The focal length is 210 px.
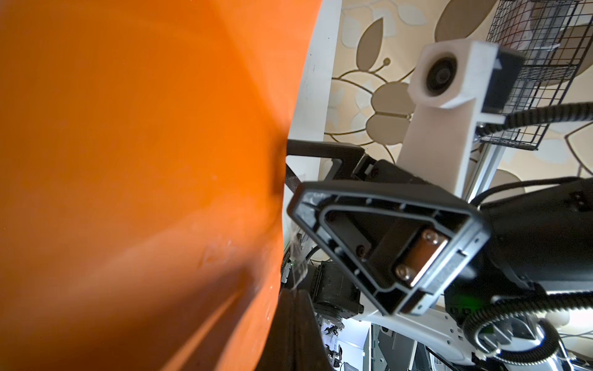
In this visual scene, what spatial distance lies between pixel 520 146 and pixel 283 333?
0.510 m

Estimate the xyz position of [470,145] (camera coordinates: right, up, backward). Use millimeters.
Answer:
(107, 23, -125)

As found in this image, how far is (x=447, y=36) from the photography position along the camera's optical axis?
461mm

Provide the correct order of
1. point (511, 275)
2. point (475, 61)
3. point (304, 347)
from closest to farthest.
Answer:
point (304, 347)
point (475, 61)
point (511, 275)

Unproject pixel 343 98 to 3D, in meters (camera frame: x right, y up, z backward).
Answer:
(0.135, 0.225, -0.576)

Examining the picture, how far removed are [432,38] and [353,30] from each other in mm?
181

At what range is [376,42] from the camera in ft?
1.676

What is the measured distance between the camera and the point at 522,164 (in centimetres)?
48.4

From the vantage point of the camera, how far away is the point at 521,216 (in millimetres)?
139

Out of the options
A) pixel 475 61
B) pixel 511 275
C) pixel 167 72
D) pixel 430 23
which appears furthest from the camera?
pixel 430 23

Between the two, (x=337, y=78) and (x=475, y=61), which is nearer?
(x=475, y=61)

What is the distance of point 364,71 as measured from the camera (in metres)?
0.538

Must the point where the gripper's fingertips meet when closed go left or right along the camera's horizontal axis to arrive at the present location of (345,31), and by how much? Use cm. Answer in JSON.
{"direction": "right", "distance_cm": 12.7}

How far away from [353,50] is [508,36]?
11.59 inches

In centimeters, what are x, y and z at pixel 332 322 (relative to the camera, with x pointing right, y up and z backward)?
(6.0, -20.8, -33.3)

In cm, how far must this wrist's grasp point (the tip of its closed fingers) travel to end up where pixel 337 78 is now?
58.4

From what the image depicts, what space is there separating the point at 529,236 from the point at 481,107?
0.279 feet

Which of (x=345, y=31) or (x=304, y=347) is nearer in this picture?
(x=304, y=347)

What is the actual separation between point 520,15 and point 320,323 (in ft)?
1.878

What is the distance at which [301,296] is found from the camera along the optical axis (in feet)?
0.281

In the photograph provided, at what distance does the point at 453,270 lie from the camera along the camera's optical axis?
12.2cm

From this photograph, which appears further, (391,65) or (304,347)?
(391,65)

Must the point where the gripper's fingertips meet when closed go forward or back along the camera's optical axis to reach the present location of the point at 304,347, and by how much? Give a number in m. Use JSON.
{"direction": "back", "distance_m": 0.032}

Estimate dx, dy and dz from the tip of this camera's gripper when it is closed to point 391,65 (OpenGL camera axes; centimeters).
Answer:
(24.1, 32.9, -42.0)

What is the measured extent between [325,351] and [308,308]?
0.059ft

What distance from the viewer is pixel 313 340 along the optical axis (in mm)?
64

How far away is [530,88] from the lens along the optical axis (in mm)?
351
